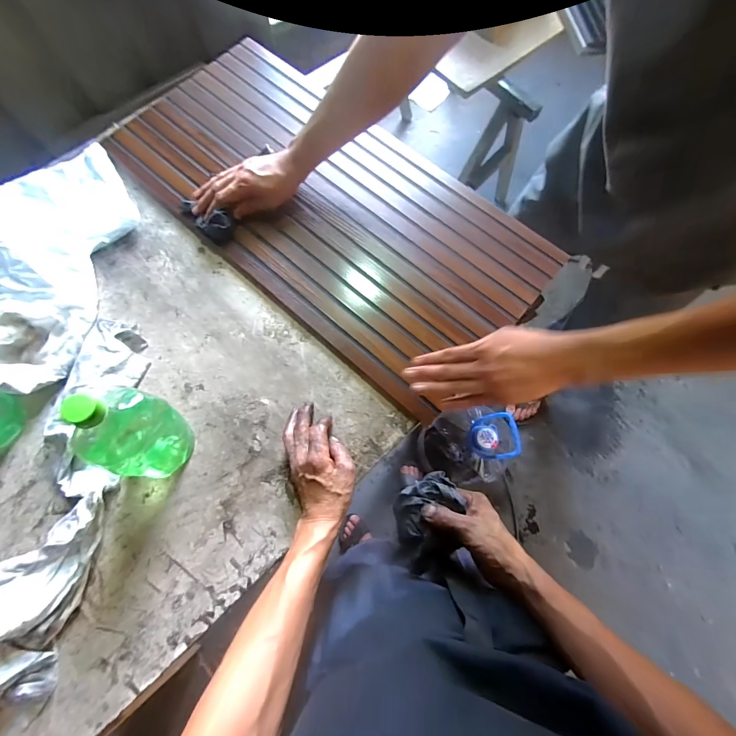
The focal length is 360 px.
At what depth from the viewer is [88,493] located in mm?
462

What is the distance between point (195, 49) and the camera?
3.713 ft

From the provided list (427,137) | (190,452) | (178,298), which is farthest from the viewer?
(427,137)

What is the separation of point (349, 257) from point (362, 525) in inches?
36.05

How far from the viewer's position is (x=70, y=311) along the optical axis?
53.4 cm

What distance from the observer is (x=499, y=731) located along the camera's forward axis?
0.234 meters

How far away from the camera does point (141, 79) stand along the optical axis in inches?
44.44

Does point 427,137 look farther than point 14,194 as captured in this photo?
Yes

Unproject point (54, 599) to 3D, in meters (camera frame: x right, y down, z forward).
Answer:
(-0.368, 0.272, 0.427)

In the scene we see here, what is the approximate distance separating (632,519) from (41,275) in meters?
1.660

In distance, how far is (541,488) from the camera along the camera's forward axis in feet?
4.103

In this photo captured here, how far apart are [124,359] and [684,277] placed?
0.910 metres

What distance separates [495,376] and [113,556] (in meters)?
0.537

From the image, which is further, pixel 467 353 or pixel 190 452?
pixel 190 452

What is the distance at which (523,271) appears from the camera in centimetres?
58.2

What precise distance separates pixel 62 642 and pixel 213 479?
0.808 feet

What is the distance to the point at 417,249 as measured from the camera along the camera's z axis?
59.7cm

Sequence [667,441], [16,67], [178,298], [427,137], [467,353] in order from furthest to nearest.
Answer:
1. [427,137]
2. [667,441]
3. [16,67]
4. [178,298]
5. [467,353]

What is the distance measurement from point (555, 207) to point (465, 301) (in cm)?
30.3

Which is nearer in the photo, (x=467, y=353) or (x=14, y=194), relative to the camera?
(x=467, y=353)

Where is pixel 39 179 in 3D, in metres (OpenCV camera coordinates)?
(-0.560, -0.321, 0.618)

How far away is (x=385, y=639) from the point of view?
0.346m

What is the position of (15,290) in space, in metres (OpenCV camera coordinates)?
(-0.523, -0.114, 0.538)
